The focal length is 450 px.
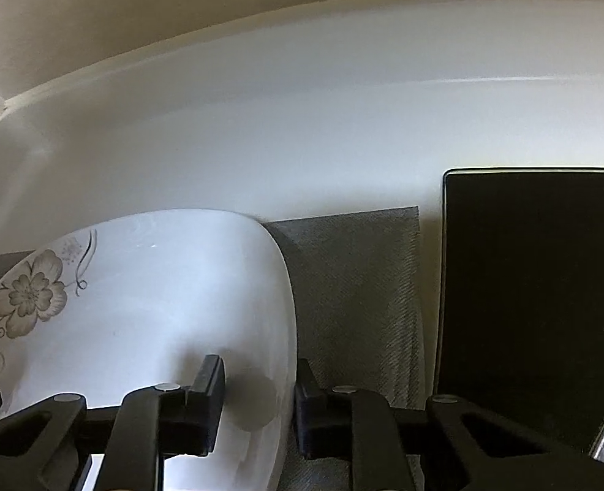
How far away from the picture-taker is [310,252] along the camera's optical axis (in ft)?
0.615

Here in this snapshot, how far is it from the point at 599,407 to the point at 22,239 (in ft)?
1.192

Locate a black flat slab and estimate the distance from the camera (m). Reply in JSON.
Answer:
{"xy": [566, 311], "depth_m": 0.162}

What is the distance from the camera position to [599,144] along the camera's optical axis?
0.193m

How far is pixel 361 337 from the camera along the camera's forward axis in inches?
6.48

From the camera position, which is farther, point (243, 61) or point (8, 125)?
point (8, 125)

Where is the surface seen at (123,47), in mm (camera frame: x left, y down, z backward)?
(133, -154, -309)

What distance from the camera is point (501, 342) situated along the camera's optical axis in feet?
0.535

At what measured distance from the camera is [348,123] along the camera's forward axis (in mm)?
253

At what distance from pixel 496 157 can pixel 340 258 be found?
0.098 meters

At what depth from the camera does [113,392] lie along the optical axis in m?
0.164

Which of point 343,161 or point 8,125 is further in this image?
point 8,125

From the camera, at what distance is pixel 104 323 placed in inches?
7.11

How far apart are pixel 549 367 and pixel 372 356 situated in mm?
70

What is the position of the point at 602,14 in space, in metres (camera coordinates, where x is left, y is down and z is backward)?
(-0.183, -0.136, -0.204)

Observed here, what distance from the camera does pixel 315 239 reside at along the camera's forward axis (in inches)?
7.47

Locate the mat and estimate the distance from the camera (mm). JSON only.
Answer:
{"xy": [359, 279], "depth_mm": 176}

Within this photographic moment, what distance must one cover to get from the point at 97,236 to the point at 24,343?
2.48 inches

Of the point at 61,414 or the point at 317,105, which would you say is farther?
the point at 317,105
